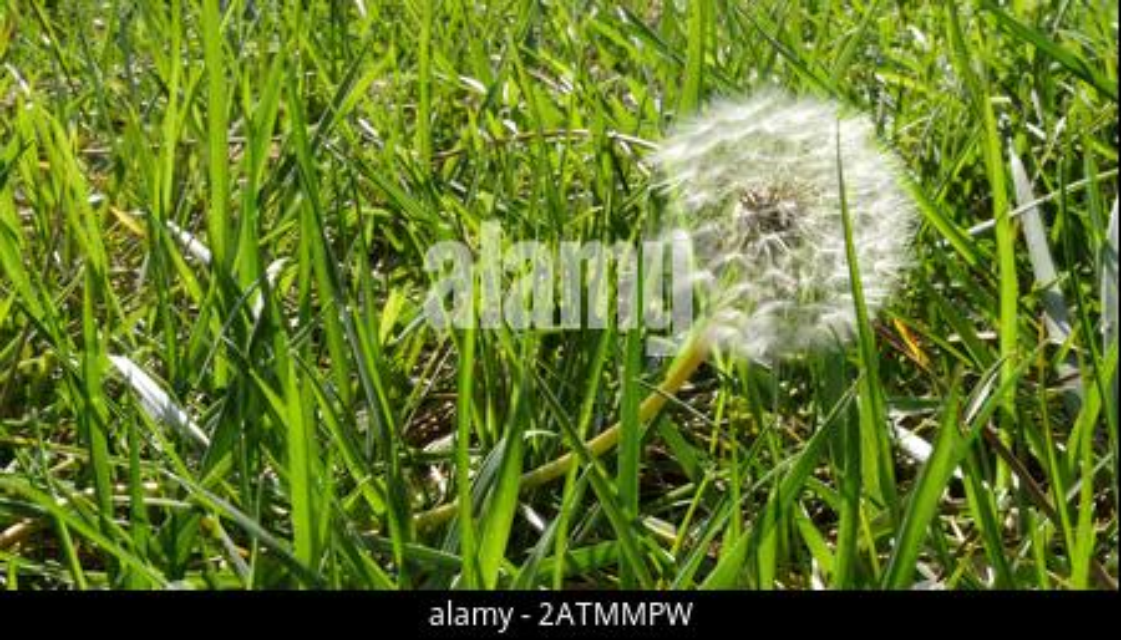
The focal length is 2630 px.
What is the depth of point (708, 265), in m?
0.472
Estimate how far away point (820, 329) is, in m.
0.452
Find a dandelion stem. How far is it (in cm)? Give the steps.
Location: (599, 442)
Opposite edges: (419, 529), (708, 352)
Apparent span = √((708 − 419)² + (529 − 352)²) = 339 px
Actual span ≈ 6.0 cm
Distance from the camera = focal length × actual span ÷ apparent span = 2630 × 6.0 ÷ 339 = 46.5 cm
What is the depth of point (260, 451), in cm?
46.9
